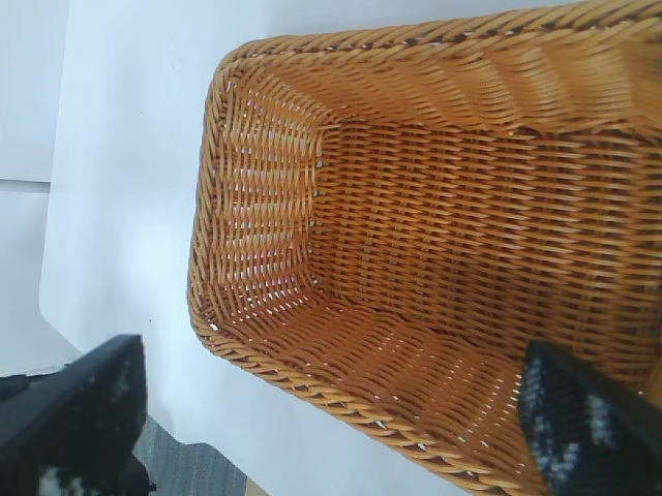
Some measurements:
Given the point at (x=169, y=173) and the point at (x=482, y=257), return the one farther from the camera.

point at (x=169, y=173)

What depth would a depth sensor at the camera report for the point at (x=72, y=99), in metres? Leave out the unit.

0.626

From the point at (x=72, y=99), how far is the point at (x=48, y=118), in metres? Leave out the unit.

0.084

